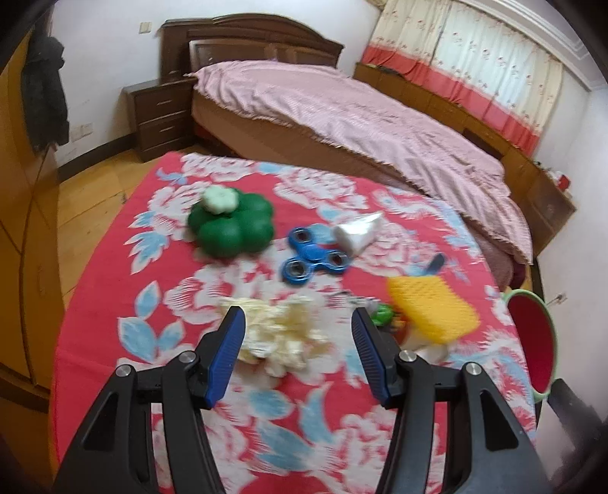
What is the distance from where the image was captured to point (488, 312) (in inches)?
9.58

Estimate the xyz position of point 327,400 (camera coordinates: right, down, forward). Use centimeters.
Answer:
(2.0, 11.5, 15.3)

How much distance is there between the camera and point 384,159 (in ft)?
2.312

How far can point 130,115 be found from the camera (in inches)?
40.76

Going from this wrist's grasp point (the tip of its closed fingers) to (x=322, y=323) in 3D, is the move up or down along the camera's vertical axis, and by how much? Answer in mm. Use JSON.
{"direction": "down", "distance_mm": 28}

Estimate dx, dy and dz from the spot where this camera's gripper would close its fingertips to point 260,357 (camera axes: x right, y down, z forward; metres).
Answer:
(-0.027, 0.037, 0.015)

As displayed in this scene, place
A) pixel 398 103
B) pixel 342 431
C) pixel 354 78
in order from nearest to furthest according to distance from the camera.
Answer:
1. pixel 342 431
2. pixel 398 103
3. pixel 354 78

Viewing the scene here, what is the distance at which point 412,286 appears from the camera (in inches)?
7.73

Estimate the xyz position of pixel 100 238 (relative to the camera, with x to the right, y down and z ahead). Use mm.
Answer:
(-943, -59, 793)

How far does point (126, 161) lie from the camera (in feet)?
3.910

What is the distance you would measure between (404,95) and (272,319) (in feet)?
10.606

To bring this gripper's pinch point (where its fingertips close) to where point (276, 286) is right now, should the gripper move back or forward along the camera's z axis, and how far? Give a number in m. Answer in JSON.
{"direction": "forward", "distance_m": 0.082}

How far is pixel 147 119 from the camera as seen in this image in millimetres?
1023

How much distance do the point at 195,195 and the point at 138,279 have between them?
137mm

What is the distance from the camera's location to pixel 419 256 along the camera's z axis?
284mm

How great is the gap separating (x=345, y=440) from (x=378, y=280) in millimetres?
165

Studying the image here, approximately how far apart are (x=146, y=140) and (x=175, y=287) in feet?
4.789

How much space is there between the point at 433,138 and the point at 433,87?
2094mm

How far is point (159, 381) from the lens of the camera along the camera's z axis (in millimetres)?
60

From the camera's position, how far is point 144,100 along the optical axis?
0.919 meters

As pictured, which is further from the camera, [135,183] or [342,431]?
[135,183]

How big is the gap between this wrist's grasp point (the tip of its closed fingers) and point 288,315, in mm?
24

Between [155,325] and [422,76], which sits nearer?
[155,325]

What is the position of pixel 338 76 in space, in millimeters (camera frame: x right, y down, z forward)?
(366, -1722, 1810)

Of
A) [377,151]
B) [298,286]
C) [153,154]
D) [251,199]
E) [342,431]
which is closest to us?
[342,431]

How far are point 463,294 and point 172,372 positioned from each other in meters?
0.325
